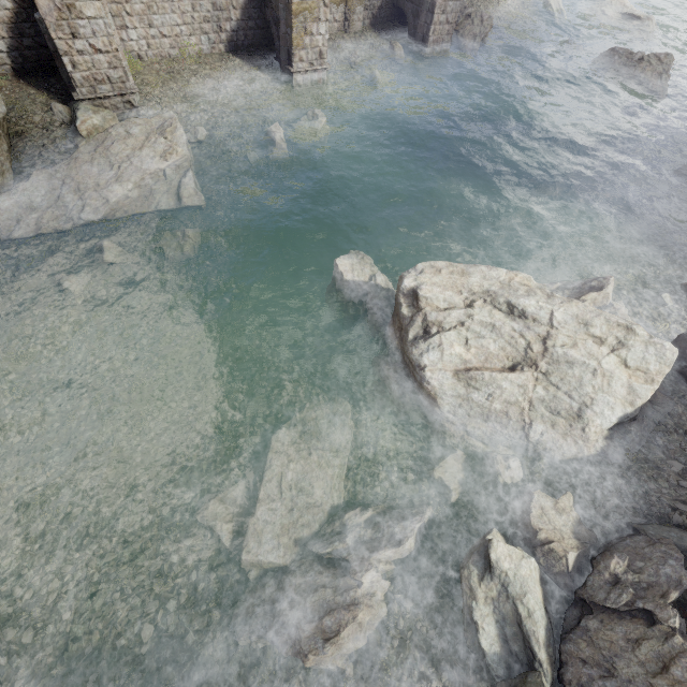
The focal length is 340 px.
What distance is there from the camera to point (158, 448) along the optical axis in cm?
933

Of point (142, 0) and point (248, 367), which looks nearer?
point (248, 367)

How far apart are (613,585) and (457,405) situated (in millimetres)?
4358

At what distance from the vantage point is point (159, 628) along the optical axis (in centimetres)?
722

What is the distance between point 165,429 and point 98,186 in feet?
31.7

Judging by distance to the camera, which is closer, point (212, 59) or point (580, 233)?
point (580, 233)

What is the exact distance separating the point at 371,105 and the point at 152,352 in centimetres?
1742

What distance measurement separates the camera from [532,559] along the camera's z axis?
6.93 meters

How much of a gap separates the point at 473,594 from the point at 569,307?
263 inches

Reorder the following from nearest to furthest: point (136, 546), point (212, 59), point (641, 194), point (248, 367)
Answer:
point (136, 546)
point (248, 367)
point (641, 194)
point (212, 59)

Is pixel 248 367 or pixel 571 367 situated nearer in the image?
pixel 571 367

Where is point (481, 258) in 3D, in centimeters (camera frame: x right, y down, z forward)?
(566, -350, 1409)

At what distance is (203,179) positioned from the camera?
1452 centimetres

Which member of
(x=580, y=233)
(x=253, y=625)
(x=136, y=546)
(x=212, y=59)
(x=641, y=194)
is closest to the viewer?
(x=253, y=625)

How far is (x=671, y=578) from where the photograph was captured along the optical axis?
20.7 feet

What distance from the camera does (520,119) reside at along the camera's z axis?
1983 centimetres

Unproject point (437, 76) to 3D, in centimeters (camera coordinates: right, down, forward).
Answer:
(574, -1630, 2098)

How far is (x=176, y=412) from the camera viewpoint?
389 inches

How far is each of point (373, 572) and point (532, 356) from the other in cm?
613

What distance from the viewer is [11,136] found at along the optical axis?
13.4m

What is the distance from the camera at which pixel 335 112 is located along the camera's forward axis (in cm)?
1812

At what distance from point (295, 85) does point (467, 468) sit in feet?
66.6

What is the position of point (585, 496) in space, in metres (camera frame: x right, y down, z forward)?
(5.71, 3.61, 8.10)
